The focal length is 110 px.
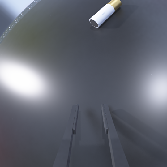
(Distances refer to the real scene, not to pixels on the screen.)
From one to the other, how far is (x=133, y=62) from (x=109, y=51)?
34 mm

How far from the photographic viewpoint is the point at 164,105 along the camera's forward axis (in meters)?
0.09

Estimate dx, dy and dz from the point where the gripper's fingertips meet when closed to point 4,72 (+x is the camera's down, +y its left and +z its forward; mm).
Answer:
(-52, 217, 137)

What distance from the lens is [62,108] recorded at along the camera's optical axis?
13.6 cm

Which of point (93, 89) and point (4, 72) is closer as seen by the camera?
point (93, 89)

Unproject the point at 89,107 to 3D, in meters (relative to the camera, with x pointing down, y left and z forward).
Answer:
(0.026, -0.006, 0.122)

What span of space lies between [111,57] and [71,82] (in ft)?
0.20

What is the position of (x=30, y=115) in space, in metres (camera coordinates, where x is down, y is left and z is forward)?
(0.049, 0.083, 0.156)

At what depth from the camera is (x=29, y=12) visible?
351 millimetres

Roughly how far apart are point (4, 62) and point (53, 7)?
213mm

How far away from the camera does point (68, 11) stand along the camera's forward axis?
0.713ft

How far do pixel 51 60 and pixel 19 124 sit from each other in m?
0.12

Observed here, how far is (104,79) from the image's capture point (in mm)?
126

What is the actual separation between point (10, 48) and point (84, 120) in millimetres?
319

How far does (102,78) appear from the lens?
0.417 ft

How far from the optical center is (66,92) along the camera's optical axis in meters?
0.14

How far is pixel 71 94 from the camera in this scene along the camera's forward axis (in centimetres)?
13.7

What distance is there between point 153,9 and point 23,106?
0.27m

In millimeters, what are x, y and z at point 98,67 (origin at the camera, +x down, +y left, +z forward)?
(-19, -18, 134)

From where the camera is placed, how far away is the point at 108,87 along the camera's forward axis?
121 mm

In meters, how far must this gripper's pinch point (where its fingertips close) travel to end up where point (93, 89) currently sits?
0.02
